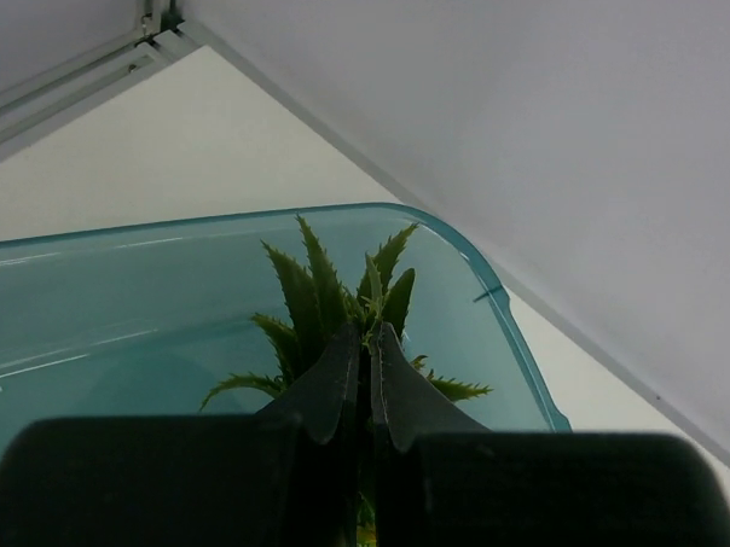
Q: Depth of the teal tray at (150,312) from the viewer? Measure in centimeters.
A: It's roughly 28.1cm from the lens.
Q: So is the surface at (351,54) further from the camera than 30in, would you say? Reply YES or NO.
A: NO.
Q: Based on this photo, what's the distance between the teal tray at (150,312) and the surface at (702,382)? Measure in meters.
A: Roughly 0.471m.
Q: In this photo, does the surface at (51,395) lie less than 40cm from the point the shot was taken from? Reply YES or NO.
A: YES.
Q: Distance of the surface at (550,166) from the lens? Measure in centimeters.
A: Maybe 36.4cm.
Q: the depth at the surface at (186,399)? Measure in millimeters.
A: It's about 284mm away.
